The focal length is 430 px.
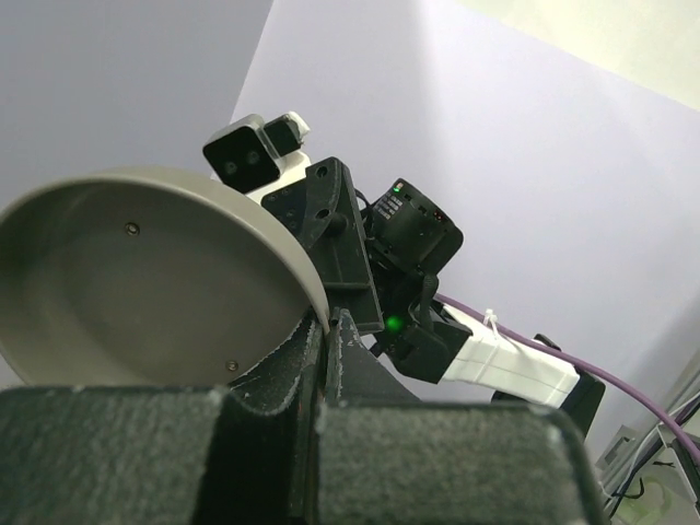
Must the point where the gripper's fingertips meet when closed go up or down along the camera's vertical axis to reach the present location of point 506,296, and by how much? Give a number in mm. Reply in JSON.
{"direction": "down", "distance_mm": 45}

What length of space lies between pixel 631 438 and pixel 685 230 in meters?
0.426

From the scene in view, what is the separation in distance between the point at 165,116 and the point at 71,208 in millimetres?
687

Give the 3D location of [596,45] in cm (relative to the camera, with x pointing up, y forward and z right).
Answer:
(39.5, 76.0, 44.6)

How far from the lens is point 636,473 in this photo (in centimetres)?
83.2

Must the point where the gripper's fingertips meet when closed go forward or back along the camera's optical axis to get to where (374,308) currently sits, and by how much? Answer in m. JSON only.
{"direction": "forward", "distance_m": 0.070}

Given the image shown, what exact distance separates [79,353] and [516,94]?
2.717 feet

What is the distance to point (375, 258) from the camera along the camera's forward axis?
1.035ft

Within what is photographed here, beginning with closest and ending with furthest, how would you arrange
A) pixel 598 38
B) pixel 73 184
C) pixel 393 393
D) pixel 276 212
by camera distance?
pixel 393 393 < pixel 73 184 < pixel 276 212 < pixel 598 38

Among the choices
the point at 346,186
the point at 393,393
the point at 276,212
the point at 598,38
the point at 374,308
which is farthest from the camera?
the point at 598,38

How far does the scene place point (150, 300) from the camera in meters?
0.154

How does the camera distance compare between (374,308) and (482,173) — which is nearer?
(374,308)

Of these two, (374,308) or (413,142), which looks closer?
(374,308)

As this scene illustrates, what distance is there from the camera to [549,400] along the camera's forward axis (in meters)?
0.449

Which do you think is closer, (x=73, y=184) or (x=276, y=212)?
(x=73, y=184)

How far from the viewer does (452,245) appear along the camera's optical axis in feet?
1.101

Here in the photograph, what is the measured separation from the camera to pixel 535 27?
30.44 inches

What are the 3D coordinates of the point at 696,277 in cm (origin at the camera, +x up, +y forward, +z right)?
(-2.2, 77.5, 63.7)

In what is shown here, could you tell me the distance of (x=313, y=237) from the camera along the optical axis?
8.30 inches

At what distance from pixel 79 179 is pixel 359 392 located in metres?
0.098

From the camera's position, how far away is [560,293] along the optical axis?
32.60 inches

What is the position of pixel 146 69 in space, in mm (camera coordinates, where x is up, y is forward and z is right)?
(301, 652, -312)

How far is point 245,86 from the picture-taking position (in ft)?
2.905

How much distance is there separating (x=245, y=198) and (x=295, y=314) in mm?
47

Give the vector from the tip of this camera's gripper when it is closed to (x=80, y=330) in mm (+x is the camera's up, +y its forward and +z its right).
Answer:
(-6, 6, -93)

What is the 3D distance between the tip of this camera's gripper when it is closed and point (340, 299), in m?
0.070

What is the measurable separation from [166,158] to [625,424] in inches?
41.32
